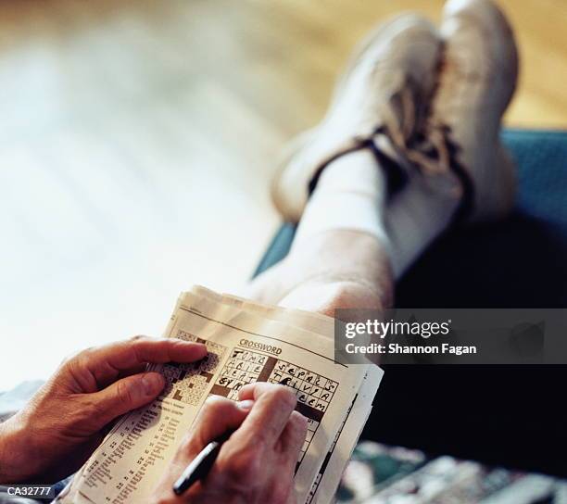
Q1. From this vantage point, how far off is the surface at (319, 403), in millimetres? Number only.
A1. 783

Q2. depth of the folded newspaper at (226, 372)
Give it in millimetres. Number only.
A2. 813

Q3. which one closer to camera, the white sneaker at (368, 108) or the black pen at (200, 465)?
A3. black pen

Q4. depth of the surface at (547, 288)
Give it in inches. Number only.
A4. 42.1

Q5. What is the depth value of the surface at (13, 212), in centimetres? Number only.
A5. 146.3

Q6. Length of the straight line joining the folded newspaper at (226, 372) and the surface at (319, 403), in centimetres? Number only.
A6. 8.3

